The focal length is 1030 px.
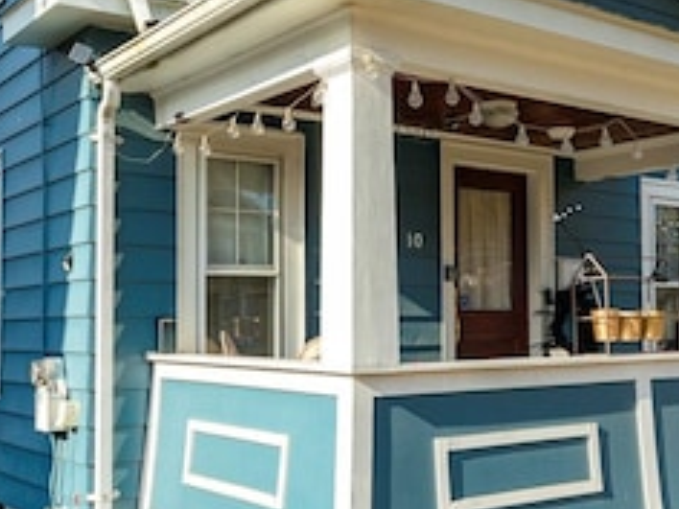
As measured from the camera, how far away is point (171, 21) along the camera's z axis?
17.6 ft

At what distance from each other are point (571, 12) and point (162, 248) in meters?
2.82

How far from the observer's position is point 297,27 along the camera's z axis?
498 centimetres

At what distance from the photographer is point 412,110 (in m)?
7.16

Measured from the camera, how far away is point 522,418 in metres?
5.07

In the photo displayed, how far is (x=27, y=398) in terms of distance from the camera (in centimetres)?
709

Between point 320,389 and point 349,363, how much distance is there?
0.25m

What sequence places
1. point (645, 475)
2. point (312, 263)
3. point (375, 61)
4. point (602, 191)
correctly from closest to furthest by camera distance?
1. point (375, 61)
2. point (645, 475)
3. point (312, 263)
4. point (602, 191)

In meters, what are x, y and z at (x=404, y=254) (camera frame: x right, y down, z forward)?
(0.48, -0.01, 7.43)

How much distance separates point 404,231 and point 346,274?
2.83 m

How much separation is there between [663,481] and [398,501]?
187 centimetres

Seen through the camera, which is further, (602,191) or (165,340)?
(602,191)

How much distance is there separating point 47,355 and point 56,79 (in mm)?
1794

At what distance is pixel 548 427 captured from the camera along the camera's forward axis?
516 cm

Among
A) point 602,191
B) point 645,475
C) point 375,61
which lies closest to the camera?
point 375,61

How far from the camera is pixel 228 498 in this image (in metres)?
5.30

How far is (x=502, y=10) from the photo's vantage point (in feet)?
16.1

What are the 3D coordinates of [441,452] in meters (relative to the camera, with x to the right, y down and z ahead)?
(0.48, 0.92, 4.78)

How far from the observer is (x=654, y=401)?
5671 mm

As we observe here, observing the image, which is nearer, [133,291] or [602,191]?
[133,291]

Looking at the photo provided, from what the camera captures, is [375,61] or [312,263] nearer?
[375,61]

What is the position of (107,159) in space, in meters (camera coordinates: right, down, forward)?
(-1.33, -0.56, 6.08)

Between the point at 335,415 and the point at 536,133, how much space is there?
4.19 m
